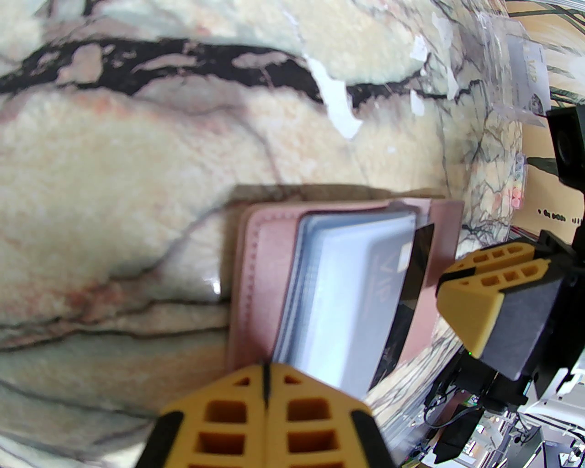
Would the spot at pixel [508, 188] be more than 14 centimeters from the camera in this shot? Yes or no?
yes
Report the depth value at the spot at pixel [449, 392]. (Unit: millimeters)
I'd estimate 348 millimeters.
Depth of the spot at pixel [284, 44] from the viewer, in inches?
Looks like 2.8 inches.
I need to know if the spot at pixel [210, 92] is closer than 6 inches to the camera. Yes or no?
yes
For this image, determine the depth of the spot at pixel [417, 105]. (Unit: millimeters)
Estimated at 117 millimeters.
